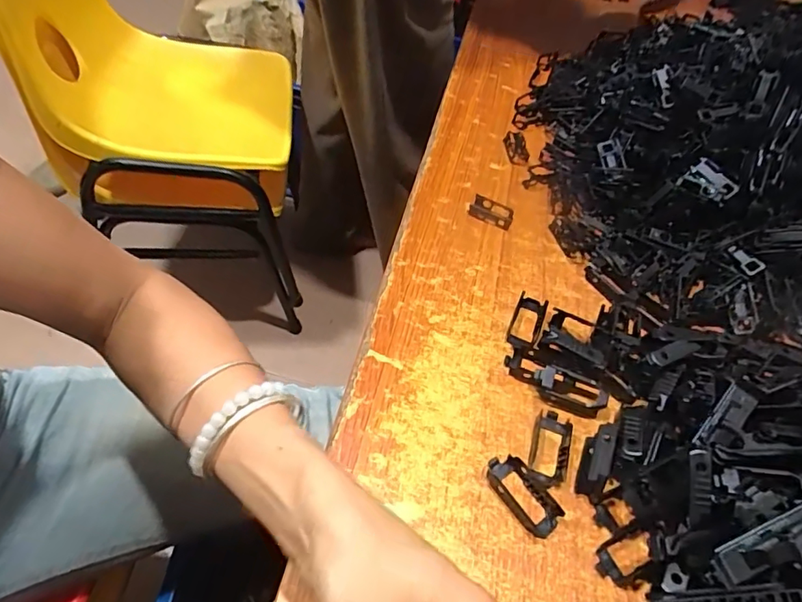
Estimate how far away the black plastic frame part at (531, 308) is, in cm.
40.1
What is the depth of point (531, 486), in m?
0.308
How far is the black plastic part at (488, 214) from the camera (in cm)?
47.7
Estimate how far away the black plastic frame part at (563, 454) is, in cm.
33.7
